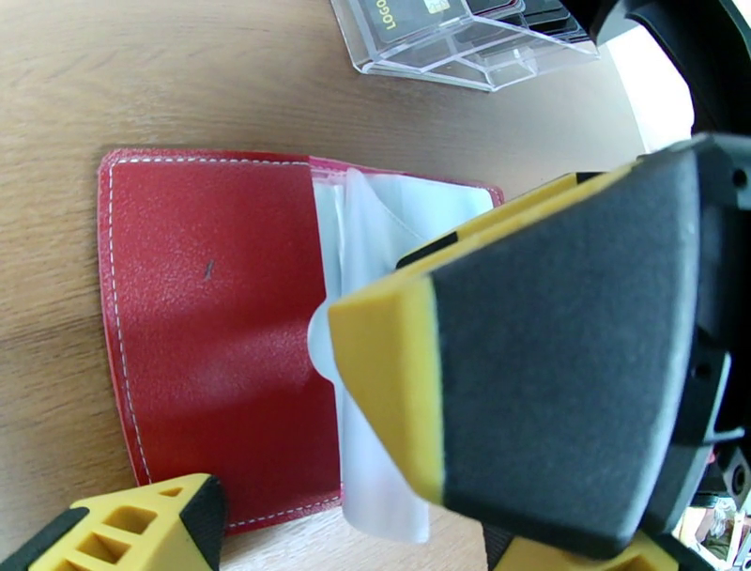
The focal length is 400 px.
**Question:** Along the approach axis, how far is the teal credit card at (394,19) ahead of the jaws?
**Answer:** about 0.091 metres

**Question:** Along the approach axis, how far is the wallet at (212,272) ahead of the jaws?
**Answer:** about 0.028 metres

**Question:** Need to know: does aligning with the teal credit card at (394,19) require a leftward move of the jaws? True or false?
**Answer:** false

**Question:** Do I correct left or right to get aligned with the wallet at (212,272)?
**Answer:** left

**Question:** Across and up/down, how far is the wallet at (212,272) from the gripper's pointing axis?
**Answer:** left 0.038 metres and up 0.047 metres

